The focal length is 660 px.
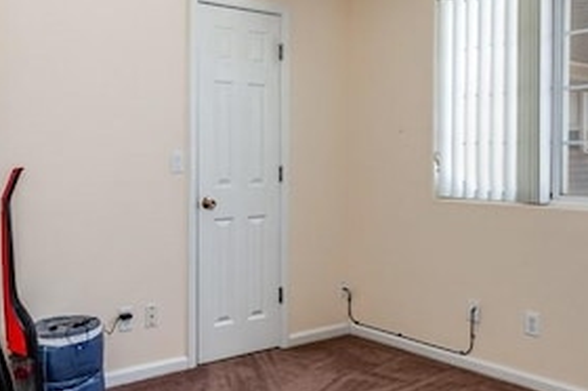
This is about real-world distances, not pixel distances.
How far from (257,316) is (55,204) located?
1529 millimetres

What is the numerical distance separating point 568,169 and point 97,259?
8.29 feet

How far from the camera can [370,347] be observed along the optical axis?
439 centimetres

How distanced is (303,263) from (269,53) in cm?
137

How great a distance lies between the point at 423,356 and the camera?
423 cm

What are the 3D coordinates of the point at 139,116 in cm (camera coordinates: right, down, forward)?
(-85, -43, 350)

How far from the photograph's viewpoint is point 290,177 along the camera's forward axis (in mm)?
4320

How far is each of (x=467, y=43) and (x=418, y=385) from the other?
1985 mm

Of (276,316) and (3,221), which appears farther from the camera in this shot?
(276,316)

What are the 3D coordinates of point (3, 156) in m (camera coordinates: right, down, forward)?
(-1.39, -0.19, 2.97)

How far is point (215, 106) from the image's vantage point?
3854mm

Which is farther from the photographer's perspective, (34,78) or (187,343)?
(187,343)

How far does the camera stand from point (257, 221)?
4.12 m

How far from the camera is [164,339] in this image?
3635mm

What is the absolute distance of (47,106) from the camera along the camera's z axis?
10.3 ft

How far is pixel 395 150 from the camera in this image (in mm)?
4417

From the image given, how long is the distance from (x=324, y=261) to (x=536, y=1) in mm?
1972

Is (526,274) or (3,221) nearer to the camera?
(3,221)

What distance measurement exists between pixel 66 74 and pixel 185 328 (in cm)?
157

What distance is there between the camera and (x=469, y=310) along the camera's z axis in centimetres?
404

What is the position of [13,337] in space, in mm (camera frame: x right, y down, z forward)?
(-1241, 629, 2748)
